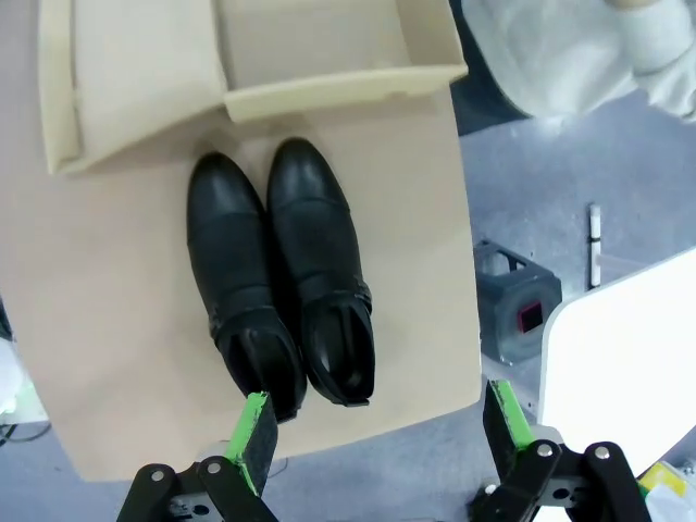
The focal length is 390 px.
Checking: how far is the surface at [386, 294] from my camera right now? Round it. Tell me briefly.
Depth: 46 cm.
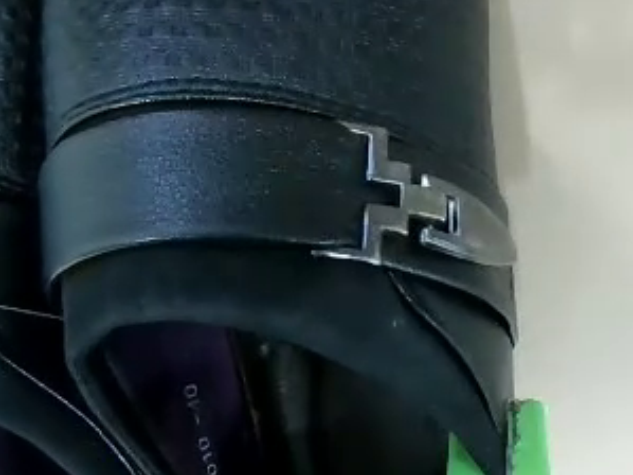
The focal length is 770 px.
Checking: how far is the buckled shoe seen at [252, 1] from my camera right now? Round it. Tell me briefly.
Depth: 12 cm.
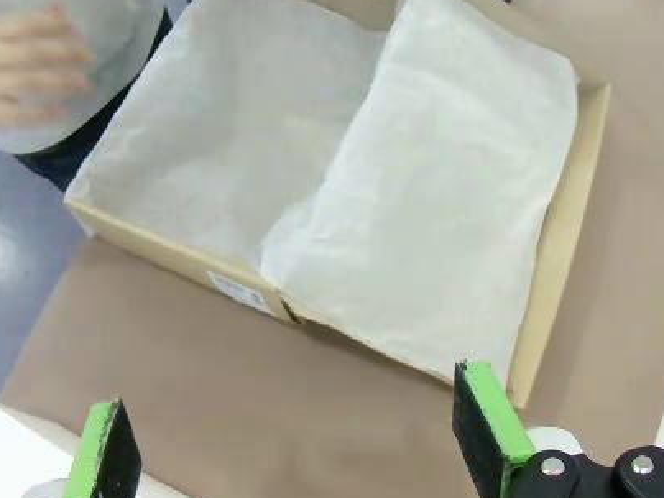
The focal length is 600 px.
Checking: how far is the box seen at [572, 217] from my camera right now? Round it. Tell me briefly.
Depth: 52 cm.
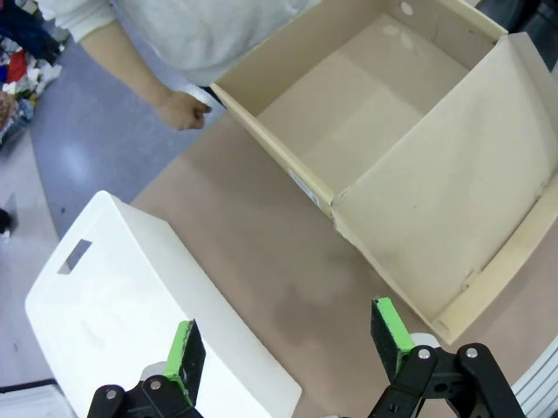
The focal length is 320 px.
Checking: how far is the white bin seen at [131, 305] from my camera right now? Round it. Tell me briefly.
Depth: 41 cm.
